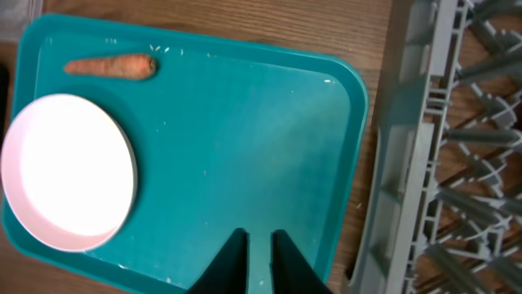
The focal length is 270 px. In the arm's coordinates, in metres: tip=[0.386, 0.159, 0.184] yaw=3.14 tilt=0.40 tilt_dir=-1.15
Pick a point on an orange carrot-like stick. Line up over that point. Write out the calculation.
Orange carrot-like stick: at (133, 66)
Going straight down, the gripper lands at: (290, 167)
Offset right in the image ≈ -0.163 m
Offset up in the image ≈ 0.106 m
Image right, in the arm's axes = (cos(yaw), sin(yaw)) = (cos(3.14), sin(3.14)) = (-1.000, 0.002)
Image up, in the arm's axes = (-sin(yaw), cos(yaw)) = (-0.002, -1.000)
Move = offset right * image right + offset up * image up = -0.163 * (-1.000, 0.002) + 0.106 * (-0.002, -1.000) = (0.163, -0.106) m
Goal = tip + move = (0.386, 0.159) + (0.163, -0.106) = (0.549, 0.053) m
Distance to move = sqrt(0.163^2 + (-0.106)^2) = 0.194 m
Lined up to begin with (within 0.02 m)? 0.194 >= 0.02, so no
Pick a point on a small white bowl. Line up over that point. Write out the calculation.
Small white bowl: at (68, 164)
Going straight down, the gripper lands at: (290, 167)
Offset right in the image ≈ -0.275 m
Offset up in the image ≈ -0.004 m
Image right, in the arm's axes = (cos(yaw), sin(yaw)) = (cos(3.14), sin(3.14)) = (-1.000, 0.002)
Image up, in the arm's axes = (-sin(yaw), cos(yaw)) = (-0.002, -1.000)
Move = offset right * image right + offset up * image up = -0.275 * (-1.000, 0.002) + (-0.004) * (-0.002, -1.000) = (0.275, 0.003) m
Goal = tip + move = (0.386, 0.159) + (0.275, 0.003) = (0.661, 0.162) m
Distance to move = sqrt(0.275^2 + 0.003^2) = 0.275 m
Lined up to begin with (within 0.02 m)? 0.275 >= 0.02, so no
